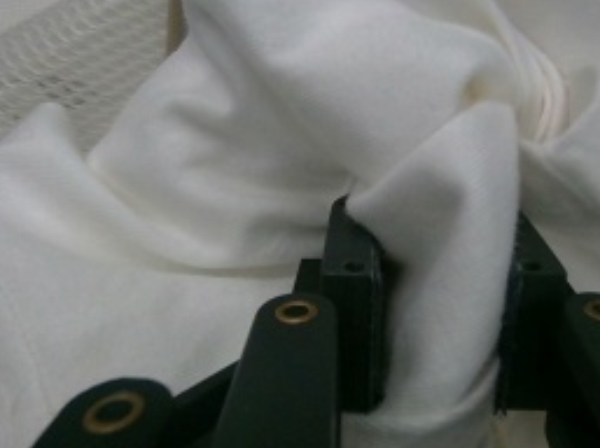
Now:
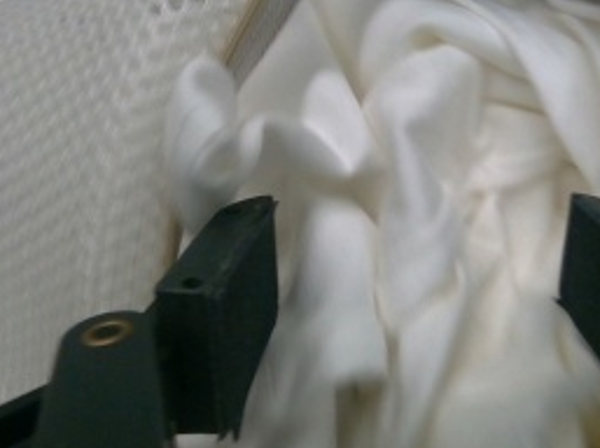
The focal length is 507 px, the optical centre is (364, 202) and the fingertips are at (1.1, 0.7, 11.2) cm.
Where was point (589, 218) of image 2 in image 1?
[391, 261]
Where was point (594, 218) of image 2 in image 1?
[394, 259]
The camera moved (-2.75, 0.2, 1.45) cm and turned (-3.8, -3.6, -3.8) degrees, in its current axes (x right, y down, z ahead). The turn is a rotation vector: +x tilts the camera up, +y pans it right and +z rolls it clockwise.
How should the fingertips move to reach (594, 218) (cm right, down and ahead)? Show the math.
Same point in image 1: (394, 259)
Lens distortion: small
Without the rotation = (394, 259) rotated by (3.8, 3.6, 3.8) degrees = (423, 228)
Parallax in x = 423 - 594 = -171 px
Pixels from centre = 423 - 364 = 59 px
Depth = (focal length * move right - pixels from centre * move ahead) / parallax = (507 * (-2.75) - 59 * 1.45) / (-171) = (-1394.25 - 85.55) / (-171) = -1479.8 / (-171) = 8.7 cm
Right of the camera = (x - centre x) * depth / focal length = (594 - 364) * 8.7 / 507 = 3.9 cm
Down from the camera = (y - centre y) * depth / focal length = (218 - 202) * 8.7 / 507 = 0.3 cm
Offset = (right, down, depth) - fingertips = (3.9, 0.3, 8.7) - (1.1, 0.7, 11.2) = (2.8, -0.4, -2.5) cm
Between the fingers? maybe
